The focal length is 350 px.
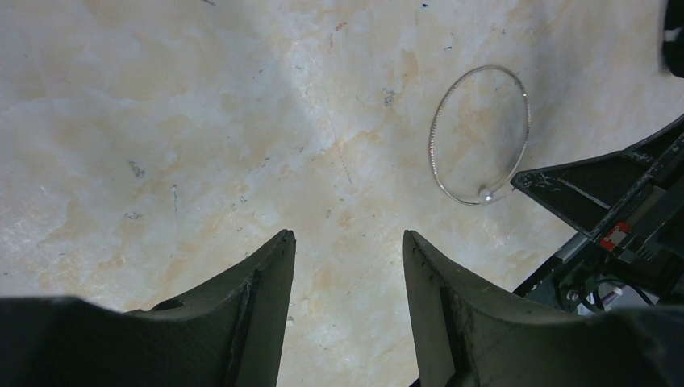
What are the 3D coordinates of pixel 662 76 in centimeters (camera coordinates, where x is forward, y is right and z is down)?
(37.9, 34.6, -12.9)

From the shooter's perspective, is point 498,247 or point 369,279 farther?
point 498,247

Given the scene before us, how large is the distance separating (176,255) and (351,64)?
0.505 ft

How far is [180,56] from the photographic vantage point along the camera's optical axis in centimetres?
17.2

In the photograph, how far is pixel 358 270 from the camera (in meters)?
0.268

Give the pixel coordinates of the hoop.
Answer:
(433, 153)

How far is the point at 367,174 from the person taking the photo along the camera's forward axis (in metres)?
0.244

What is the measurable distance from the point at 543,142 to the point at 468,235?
113mm

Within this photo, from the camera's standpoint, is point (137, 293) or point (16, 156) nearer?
point (16, 156)

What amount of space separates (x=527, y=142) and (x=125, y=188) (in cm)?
31.0

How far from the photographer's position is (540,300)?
0.407 metres

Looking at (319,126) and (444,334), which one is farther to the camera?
(319,126)

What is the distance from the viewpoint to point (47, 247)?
0.171 metres

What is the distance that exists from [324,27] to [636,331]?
0.203 meters

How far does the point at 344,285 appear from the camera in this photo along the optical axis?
10.48 inches

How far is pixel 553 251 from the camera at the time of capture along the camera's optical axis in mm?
392

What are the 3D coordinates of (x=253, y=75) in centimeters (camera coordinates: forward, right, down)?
(19.0, -5.1, -6.5)

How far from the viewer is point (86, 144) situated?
16.5 centimetres
